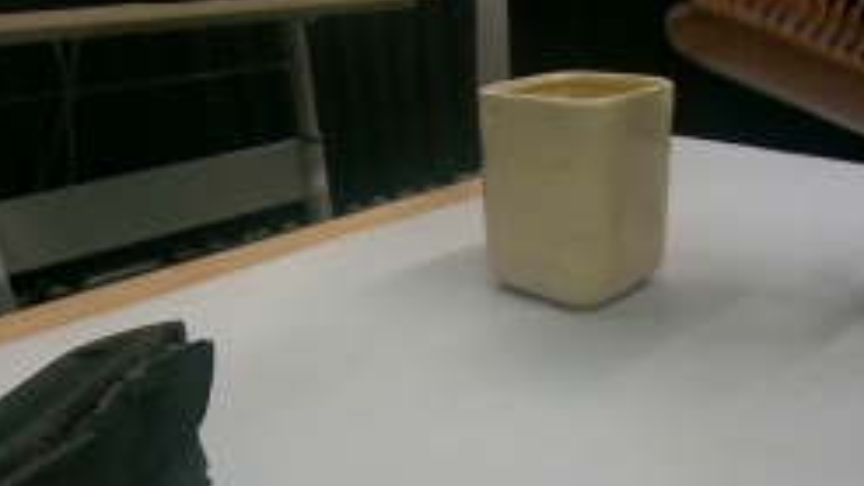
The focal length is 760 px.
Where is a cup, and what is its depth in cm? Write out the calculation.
Location: (575, 180)
Edges: (484, 190), (666, 190)
Apparent span = 666 - 484 = 182 px
Real span: about 9.6 cm
Depth = focal length * real span / apparent span = 760 * 9.6 / 182 = 40.1 cm
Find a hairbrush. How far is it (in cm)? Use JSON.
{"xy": [841, 54], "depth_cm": 30.8}
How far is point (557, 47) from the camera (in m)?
1.593
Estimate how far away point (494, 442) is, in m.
0.299
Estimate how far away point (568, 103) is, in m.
0.354
